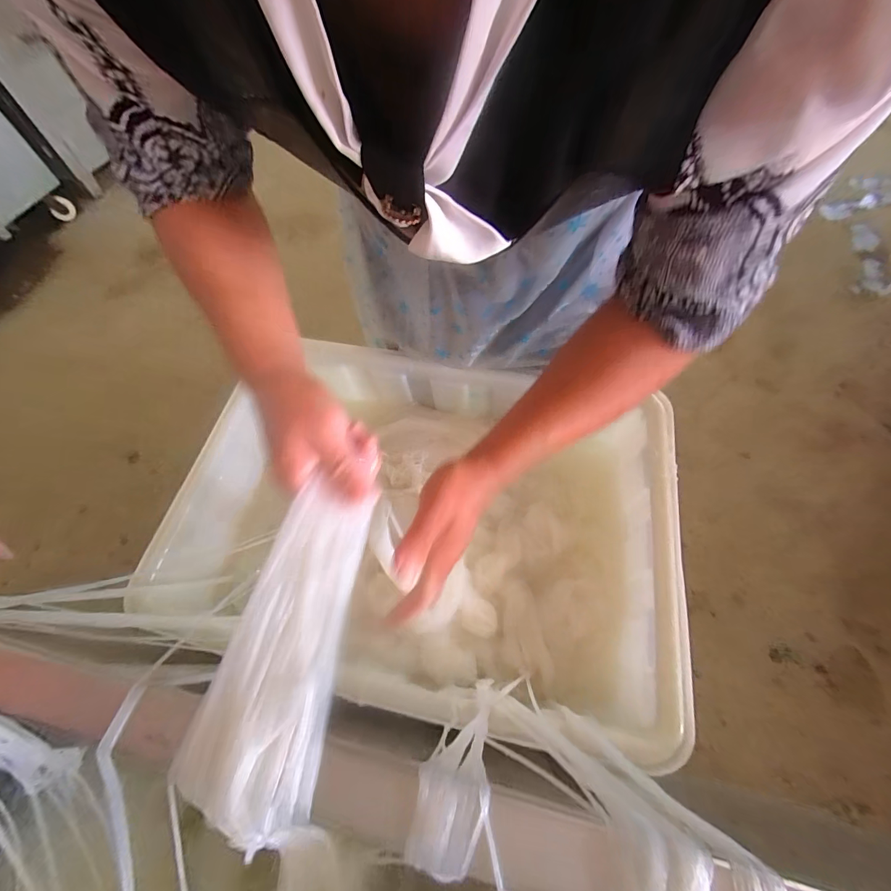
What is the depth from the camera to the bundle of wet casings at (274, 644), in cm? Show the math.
Opposite edges: (374, 494), (244, 855)
Actual size across the view: about 22.0 cm
Apparent size = sqrt((374 - 244)^2 + (855 - 494)^2) = 384 px
Focal length: about 390 px
Depth = focal length * actual size / apparent size = 390 * 22.0 / 384 = 22.3 cm
